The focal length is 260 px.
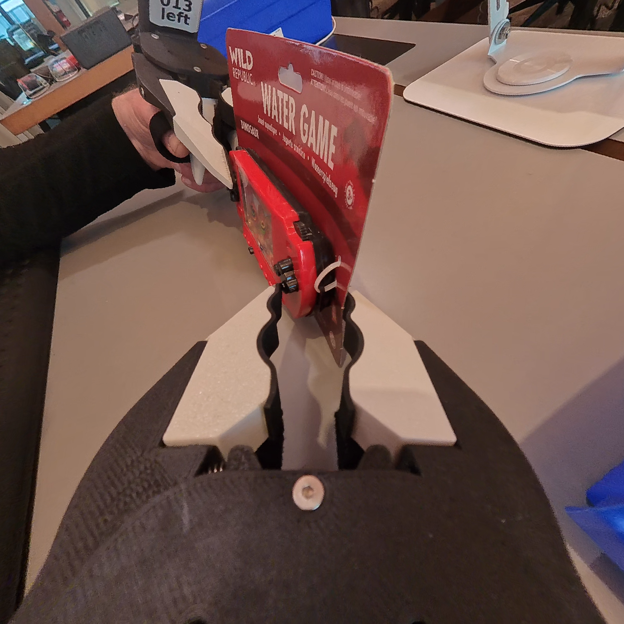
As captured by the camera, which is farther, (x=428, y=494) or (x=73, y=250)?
(x=73, y=250)

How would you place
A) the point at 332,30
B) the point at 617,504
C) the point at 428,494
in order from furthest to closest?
the point at 332,30
the point at 617,504
the point at 428,494

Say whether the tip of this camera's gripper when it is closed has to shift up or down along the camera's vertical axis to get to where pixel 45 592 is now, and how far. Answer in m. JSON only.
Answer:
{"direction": "down", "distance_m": 0.059}

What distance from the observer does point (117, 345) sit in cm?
25.1

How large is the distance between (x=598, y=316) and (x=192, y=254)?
0.334 meters

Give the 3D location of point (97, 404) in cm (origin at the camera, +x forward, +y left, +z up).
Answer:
(22.1, 18.2, -7.8)

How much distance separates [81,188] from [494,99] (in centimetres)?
47.4

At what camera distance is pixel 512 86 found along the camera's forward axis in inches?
10.47

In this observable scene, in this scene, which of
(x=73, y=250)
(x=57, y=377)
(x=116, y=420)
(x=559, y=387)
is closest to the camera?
(x=559, y=387)

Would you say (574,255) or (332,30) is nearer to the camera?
(574,255)

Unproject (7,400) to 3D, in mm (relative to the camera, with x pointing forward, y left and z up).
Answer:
(226, 263, -77)

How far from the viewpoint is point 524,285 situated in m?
0.170

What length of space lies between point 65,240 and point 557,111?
627mm

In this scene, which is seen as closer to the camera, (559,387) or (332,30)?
(559,387)

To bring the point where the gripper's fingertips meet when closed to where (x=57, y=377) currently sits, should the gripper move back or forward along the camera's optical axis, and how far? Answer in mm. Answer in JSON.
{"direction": "forward", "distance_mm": 99}

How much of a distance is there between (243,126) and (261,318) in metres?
0.166

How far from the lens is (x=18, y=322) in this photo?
11.16 inches

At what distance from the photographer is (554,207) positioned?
192mm

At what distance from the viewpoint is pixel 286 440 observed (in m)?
0.164

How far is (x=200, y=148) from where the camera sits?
198 mm

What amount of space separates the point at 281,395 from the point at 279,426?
2.0cm

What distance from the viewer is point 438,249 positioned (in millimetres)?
203

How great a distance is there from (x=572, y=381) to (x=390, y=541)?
15.6 cm

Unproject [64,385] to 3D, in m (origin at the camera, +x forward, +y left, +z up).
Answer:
(0.243, 0.230, -0.068)

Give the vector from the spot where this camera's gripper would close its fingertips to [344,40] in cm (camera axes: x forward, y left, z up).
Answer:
(34.2, -6.2, 49.9)

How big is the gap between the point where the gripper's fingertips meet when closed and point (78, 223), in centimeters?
38.6

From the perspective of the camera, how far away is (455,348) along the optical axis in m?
0.163
